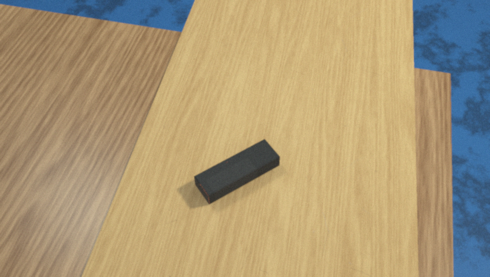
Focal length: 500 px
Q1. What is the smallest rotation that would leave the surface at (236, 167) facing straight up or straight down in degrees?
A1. 0

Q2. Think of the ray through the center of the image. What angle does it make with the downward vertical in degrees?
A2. 38

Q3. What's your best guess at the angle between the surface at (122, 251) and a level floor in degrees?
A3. 0

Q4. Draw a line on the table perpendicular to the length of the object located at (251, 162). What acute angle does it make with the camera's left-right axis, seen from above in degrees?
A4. 58

